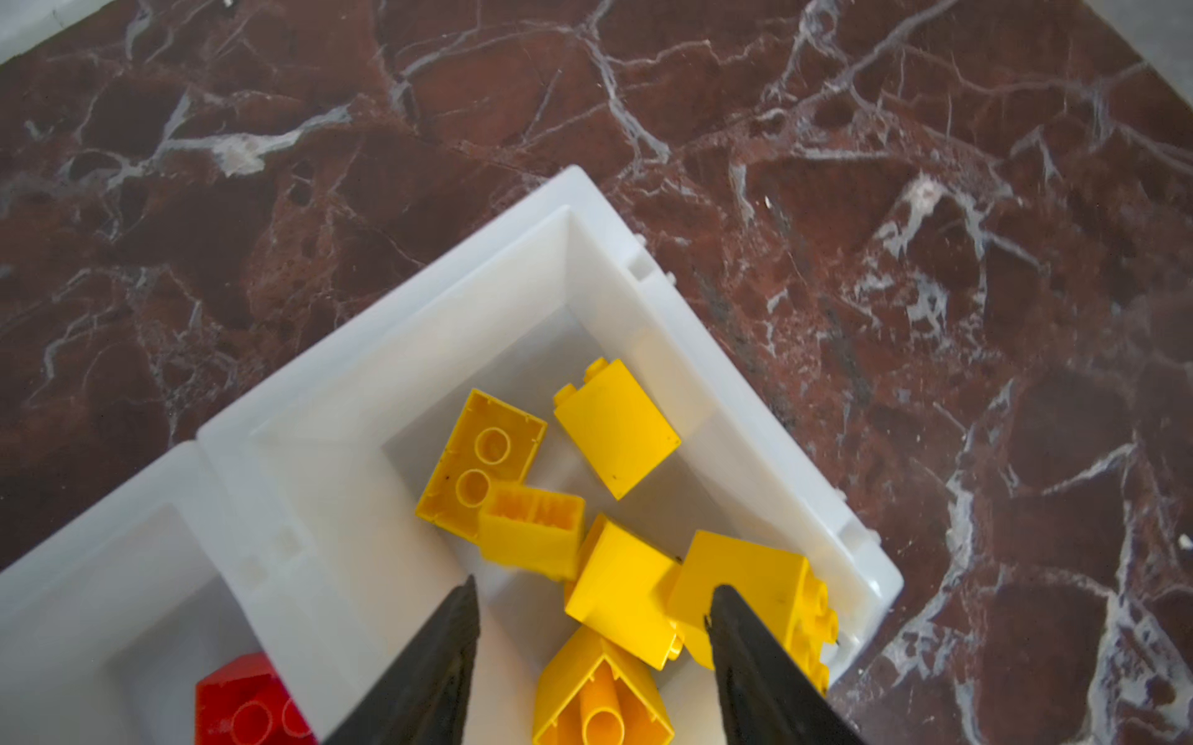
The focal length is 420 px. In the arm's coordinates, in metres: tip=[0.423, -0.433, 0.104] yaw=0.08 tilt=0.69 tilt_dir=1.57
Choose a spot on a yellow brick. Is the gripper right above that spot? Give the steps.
Yellow brick: pixel (615, 425)
Going straight down, the gripper lands at: (581, 564)
Gap right in the image ≈ 0.013 m
Gap up in the image ≈ 0.044 m
Image right, in the arm's axes = (cos(yaw), sin(yaw)) = (cos(0.08), sin(0.08)) = (0.997, 0.080)
Image up, in the arm's axes = (-sin(yaw), cos(yaw)) = (-0.080, 0.997)
Move = gap right * image right + gap up * image up = 0.013 * (0.997, 0.080) + 0.044 * (-0.080, 0.997) = (0.009, 0.045) m
New position = tip + move = (0.423, -0.433) + (0.009, 0.045) = (0.432, -0.388) m
Length of the move = sqrt(0.009^2 + 0.045^2) = 0.046 m
Lined up (within 0.02 m)? 0.046 >= 0.02, so no
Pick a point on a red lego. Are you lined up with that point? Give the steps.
Red lego: pixel (246, 712)
Going straight down, the gripper lands at: (581, 564)
Gap right in the image ≈ -0.113 m
Gap up in the image ≈ -0.045 m
Image right, in the arm's axes = (cos(yaw), sin(yaw)) = (cos(0.08), sin(0.08)) = (0.997, 0.080)
Image up, in the arm's axes = (-sin(yaw), cos(yaw)) = (-0.080, 0.997)
Move = gap right * image right + gap up * image up = -0.113 * (0.997, 0.080) + (-0.045) * (-0.080, 0.997) = (-0.109, -0.054) m
New position = tip + move = (0.423, -0.433) + (-0.109, -0.054) = (0.314, -0.487) m
Length of the move = sqrt((-0.109)^2 + (-0.054)^2) = 0.122 m
Lined up (within 0.02 m)? 0.122 >= 0.02, so no
